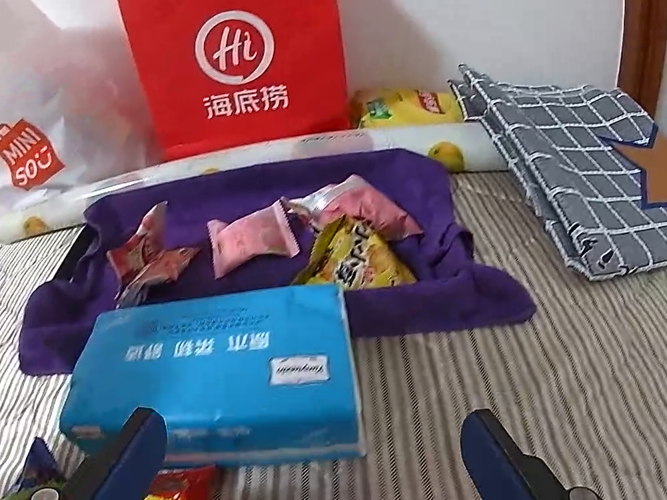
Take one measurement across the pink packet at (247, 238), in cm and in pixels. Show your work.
Actual size ≈ 6.8 cm
Edges: (212, 249), (290, 227)
Size in pixels = √((290 - 212)² + (249 - 227)²) = 81 px
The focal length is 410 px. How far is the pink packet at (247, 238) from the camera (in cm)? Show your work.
Depth = focal length · actual size / size in pixels = 410 · 6.8 / 81 = 34.4 cm
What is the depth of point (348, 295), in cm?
24.9
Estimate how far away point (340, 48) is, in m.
0.364
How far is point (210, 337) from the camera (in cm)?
20.4
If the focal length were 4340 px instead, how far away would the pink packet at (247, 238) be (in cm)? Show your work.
Depth = focal length · actual size / size in pixels = 4340 · 6.8 / 81 = 364.3 cm
